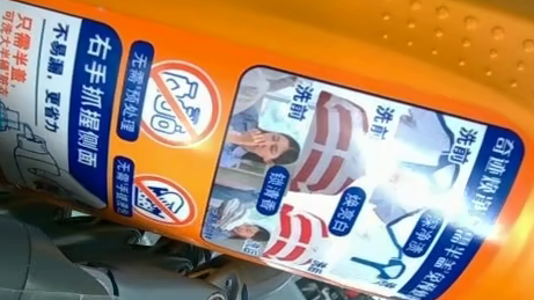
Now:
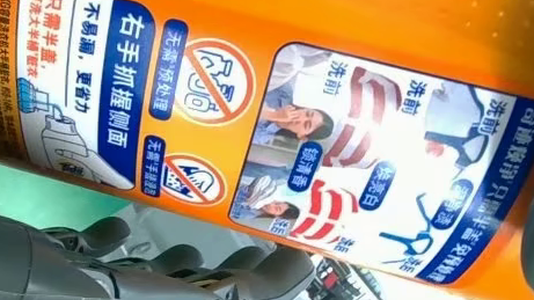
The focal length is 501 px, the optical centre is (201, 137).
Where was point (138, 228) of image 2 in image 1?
hidden
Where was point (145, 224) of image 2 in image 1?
hidden
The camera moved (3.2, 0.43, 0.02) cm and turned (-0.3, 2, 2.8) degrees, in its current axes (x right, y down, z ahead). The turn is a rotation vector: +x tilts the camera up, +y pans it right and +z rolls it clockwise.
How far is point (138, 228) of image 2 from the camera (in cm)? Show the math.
Same point in image 1: hidden, so can't triangulate
Depth by eye ≈ 140.4 cm
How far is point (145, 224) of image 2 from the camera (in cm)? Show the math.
Same point in image 1: hidden, so can't triangulate
Depth by eye ≈ 136.7 cm
